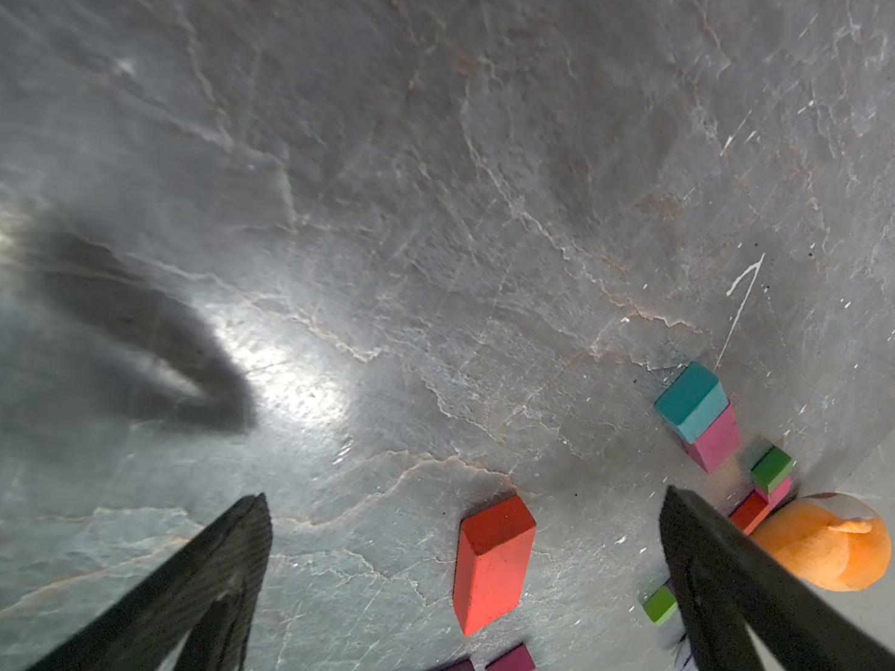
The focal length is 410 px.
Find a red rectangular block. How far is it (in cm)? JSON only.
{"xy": [494, 551], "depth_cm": 16.2}
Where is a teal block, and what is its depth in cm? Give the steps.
Pixel: (694, 401)
Opposite edges: (671, 426), (716, 376)
Apparent size = √((716 - 671)² + (426 - 376)²) = 67 px
Actual size ≈ 3.1 cm
Depth = focal length · actual size / apparent size = 410 · 3.1 / 67 = 19.0 cm
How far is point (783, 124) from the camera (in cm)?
15.2
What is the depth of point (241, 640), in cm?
8.5
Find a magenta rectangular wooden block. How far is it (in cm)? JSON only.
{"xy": [776, 497], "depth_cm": 38.3}
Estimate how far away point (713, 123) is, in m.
0.13
